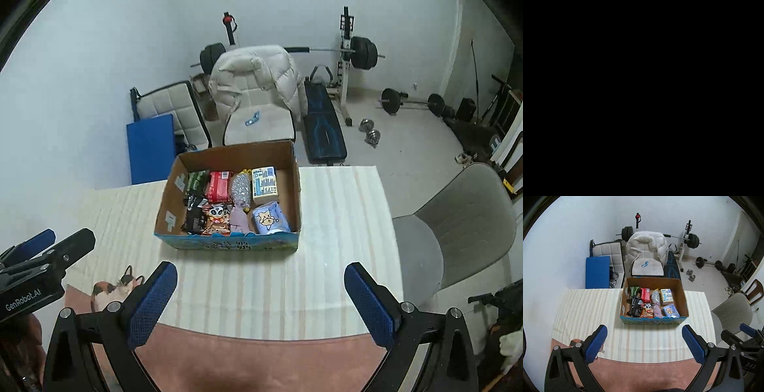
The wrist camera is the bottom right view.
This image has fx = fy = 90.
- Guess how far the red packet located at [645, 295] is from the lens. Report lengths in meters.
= 0.571
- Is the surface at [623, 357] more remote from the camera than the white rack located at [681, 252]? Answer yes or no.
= No.
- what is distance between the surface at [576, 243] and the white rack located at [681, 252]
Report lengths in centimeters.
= 191.9
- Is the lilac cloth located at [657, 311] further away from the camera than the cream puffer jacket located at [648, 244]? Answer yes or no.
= No.
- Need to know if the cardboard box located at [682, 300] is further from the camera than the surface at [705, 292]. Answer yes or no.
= No.
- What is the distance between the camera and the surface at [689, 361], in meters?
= 0.380
